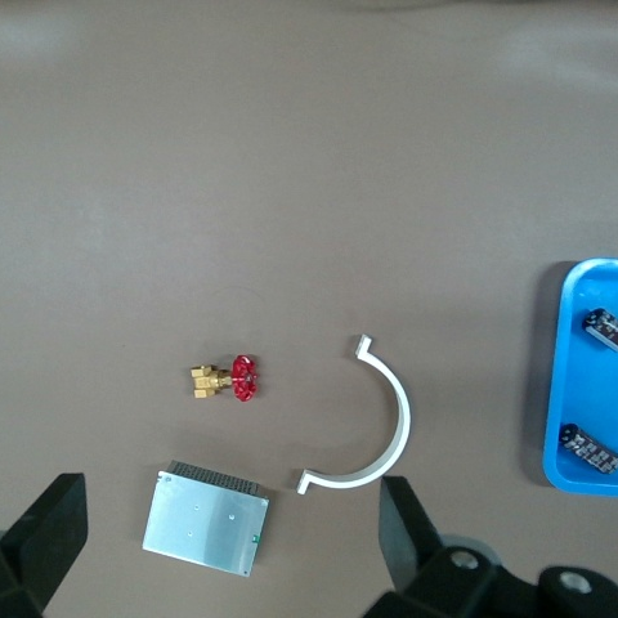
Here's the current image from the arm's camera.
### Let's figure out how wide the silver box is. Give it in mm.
about 128 mm

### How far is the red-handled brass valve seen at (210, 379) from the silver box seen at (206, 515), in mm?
about 156 mm

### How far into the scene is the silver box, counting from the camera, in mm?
about 569 mm

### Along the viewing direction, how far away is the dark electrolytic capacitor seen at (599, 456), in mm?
about 548 mm

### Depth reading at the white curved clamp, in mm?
about 572 mm

